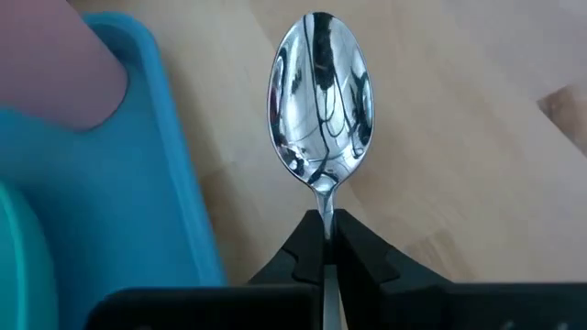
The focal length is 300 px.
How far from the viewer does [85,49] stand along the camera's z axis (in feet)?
0.48

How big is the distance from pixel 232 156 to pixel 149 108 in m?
0.07

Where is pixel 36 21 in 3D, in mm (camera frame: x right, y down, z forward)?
(-107, -61, 121)

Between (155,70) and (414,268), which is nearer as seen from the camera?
(414,268)

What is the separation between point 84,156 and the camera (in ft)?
0.58

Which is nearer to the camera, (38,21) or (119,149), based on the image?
(38,21)

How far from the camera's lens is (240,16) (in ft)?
0.62

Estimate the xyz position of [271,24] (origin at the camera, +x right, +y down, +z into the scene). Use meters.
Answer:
(-0.015, -0.089, 0.183)

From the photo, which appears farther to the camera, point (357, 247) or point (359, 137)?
point (359, 137)

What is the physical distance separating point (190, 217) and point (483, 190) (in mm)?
127

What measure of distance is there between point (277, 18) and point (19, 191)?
0.614 ft

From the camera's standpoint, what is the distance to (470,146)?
0.13 m

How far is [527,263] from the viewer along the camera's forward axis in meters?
0.12

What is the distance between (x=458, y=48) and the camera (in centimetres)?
15.1

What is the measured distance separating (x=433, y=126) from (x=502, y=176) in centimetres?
3.6

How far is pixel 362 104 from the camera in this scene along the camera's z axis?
0.332 ft

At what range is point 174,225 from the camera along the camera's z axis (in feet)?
0.50

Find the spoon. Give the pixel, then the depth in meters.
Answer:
(321, 102), 0.100 meters
